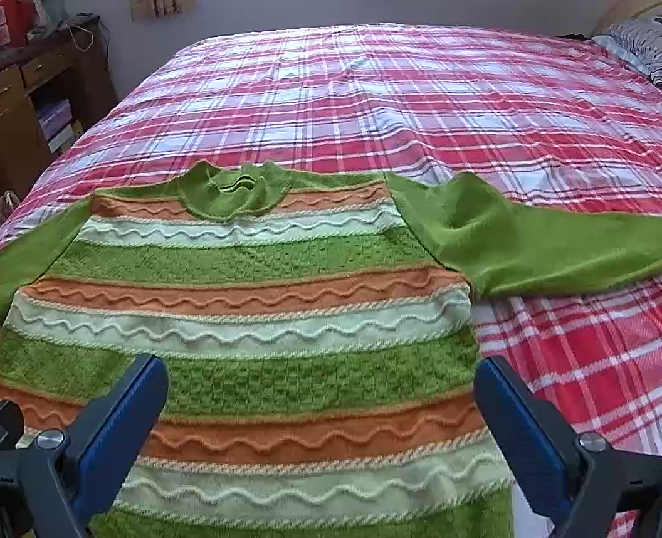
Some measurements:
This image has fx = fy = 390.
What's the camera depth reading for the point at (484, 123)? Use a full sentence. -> The point at (484, 123) lies at roughly 533 millimeters from the camera.
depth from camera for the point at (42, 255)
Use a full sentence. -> Seen from the camera, the point at (42, 255) lies at a depth of 341 millimeters.
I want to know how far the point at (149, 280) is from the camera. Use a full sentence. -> The distance between the lens and the point at (149, 280) is 329 millimeters.
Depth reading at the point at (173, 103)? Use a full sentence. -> From the viewpoint of this photo, the point at (173, 103) is 672 millimeters away.
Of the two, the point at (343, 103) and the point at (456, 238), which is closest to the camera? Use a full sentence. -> Weighing the point at (343, 103) against the point at (456, 238) for camera distance, the nearer is the point at (456, 238).
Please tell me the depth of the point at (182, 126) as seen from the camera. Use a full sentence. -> The point at (182, 126) is at a depth of 573 millimeters.
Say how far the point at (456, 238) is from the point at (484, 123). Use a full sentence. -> The segment joining the point at (456, 238) and the point at (484, 123) has a length of 307 millimeters.
